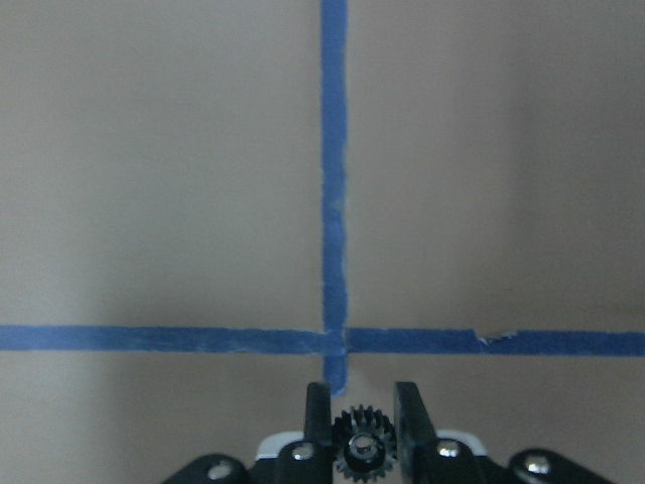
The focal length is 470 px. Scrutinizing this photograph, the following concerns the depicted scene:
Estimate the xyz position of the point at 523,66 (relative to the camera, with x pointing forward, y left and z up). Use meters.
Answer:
(0.177, -0.075, 0.067)

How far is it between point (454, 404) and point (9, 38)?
0.224m

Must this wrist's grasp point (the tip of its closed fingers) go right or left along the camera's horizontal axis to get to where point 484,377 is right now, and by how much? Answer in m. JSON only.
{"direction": "right", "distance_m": 0.051}

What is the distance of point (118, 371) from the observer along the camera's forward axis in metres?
0.186

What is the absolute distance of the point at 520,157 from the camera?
17.9 centimetres

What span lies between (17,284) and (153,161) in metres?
0.073

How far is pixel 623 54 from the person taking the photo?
0.176 m

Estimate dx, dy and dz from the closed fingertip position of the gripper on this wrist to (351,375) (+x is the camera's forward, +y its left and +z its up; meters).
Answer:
(0.025, 0.002, 0.005)

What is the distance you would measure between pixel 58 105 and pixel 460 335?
0.589ft

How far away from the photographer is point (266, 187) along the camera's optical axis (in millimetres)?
181

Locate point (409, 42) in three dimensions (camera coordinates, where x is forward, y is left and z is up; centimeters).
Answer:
(17.6, -3.2, 7.6)

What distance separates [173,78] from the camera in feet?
0.585

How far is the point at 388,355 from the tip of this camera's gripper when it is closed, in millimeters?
31

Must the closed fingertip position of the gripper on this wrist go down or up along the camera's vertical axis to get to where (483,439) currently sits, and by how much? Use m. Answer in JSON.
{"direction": "down", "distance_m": 0.021}

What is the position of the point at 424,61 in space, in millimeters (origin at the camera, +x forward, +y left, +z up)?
(177, -38, 69)

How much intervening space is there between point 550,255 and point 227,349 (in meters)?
0.132

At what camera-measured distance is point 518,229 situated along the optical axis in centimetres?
18.1

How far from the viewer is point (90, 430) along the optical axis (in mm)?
188

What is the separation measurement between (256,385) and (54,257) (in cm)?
9.4

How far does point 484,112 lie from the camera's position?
7.01 inches

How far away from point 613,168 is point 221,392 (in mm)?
176

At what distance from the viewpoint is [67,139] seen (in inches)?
7.10
